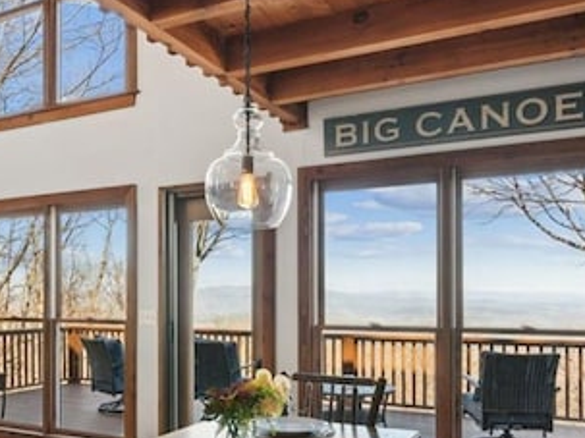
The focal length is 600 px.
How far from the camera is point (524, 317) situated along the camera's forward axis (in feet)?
11.5

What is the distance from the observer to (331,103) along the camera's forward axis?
3952 millimetres

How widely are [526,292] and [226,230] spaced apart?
2110 millimetres

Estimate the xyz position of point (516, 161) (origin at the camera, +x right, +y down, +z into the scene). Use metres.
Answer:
(1.25, -0.31, 3.57)

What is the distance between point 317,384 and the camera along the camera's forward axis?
3.03m

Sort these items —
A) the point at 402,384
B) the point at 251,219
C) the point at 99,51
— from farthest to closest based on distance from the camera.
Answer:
the point at 99,51 → the point at 402,384 → the point at 251,219

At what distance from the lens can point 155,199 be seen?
455cm

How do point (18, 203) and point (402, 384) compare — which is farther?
point (18, 203)

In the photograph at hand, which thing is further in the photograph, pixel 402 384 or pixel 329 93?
pixel 402 384

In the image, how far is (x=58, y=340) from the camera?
490cm

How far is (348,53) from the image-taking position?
297 cm

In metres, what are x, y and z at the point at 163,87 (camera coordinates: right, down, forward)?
(-0.99, -0.97, 4.63)

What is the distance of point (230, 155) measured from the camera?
2459mm

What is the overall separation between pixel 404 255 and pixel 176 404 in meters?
2.06

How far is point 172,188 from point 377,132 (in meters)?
1.60

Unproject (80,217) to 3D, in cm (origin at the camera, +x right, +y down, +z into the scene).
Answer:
(-179, -1, 495)

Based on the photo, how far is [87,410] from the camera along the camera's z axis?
489 centimetres

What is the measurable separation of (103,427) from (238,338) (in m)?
1.46

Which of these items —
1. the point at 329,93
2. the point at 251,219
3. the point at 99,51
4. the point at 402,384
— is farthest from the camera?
the point at 99,51

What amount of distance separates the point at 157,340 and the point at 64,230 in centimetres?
137

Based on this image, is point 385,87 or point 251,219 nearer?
point 251,219

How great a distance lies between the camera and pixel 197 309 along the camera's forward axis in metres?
4.56

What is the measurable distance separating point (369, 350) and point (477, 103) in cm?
170
